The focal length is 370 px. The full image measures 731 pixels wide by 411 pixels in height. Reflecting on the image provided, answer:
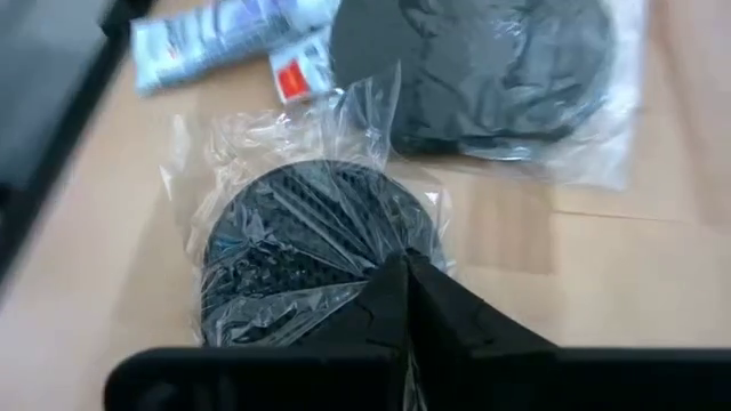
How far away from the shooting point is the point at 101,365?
108mm

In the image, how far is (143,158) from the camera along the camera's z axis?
133 millimetres

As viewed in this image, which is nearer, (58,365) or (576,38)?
(58,365)

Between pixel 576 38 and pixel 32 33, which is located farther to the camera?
pixel 32 33

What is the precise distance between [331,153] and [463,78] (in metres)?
0.053

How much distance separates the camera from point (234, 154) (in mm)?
130

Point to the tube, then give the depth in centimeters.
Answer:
(218, 35), 14.5 centimeters

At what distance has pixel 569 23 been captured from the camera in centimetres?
13.3

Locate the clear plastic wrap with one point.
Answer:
(355, 274)

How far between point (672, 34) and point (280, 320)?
0.167 m

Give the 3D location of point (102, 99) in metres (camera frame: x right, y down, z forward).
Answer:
(-0.104, -0.042, 0.144)

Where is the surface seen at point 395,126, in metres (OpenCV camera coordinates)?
(0.010, -0.028, 0.125)

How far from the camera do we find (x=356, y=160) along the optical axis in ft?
0.401

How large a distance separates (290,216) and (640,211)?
0.107 m

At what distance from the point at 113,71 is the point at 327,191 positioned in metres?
0.108

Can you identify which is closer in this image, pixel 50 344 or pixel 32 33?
pixel 50 344

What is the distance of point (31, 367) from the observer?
4.32 inches

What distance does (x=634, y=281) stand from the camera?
10.3cm

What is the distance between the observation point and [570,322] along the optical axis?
0.101 meters
